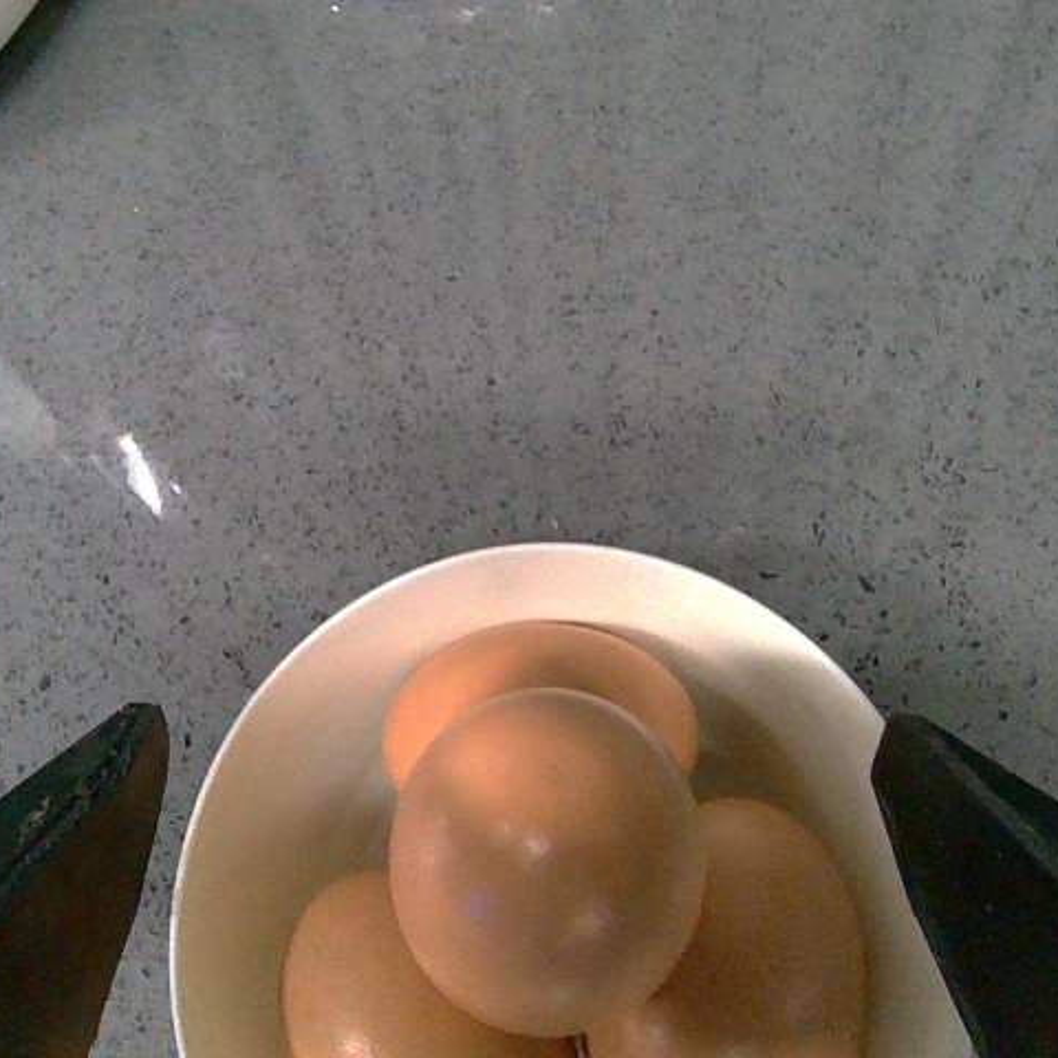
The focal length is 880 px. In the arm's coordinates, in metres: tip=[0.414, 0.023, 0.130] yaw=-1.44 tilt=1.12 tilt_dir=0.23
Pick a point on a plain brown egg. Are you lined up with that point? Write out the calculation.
Plain brown egg: pixel (770, 975)
Going straight down, the gripper lands at: (514, 763)
Gap right in the picture ≈ 0.031 m
Gap up in the picture ≈ -0.020 m
Picture right, in the arm's axes = (cos(yaw), sin(yaw)) = (cos(-1.44), sin(-1.44)) = (0.130, -0.991)
Picture up, in the arm's axes = (-sin(yaw), cos(yaw)) = (0.991, 0.130)
Move = gap right × picture right + gap up × picture up = 0.031 × (0.130, -0.991) + (-0.020) × (0.991, 0.130) = (-0.016, -0.033) m
New position = tip + move = (0.414, 0.023) + (-0.016, -0.033) = (0.398, -0.010) m
Length of the move = √((-0.016)² + (-0.033)²) = 0.037 m
Lined up (within 0.02 m)? 0.037 ≥ 0.02, so no
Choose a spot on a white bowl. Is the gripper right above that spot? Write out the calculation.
White bowl: pixel (294, 805)
Going straight down, the gripper lands at: (514, 763)
Gap right in the picture ≈ -0.047 m
Gap up in the picture ≈ 0.011 m, after correcting for the viewing angle (in raw pixels, the point is below the landing spot)
Picture right, in the arm's axes = (cos(yaw), sin(yaw)) = (cos(-1.44), sin(-1.44)) = (0.130, -0.991)
Picture up, in the arm's axes = (-sin(yaw), cos(yaw)) = (0.991, 0.130)
Move = gap right × picture right + gap up × picture up = -0.047 × (0.130, -0.991) + 0.011 × (0.991, 0.130) = (0.005, 0.048) m
New position = tip + move = (0.414, 0.023) + (0.005, 0.048) = (0.419, 0.071) m
Length of the move = √(0.005² + 0.048²) = 0.048 m
Lined up (within 0.02 m)? 0.048 ≥ 0.02, so no
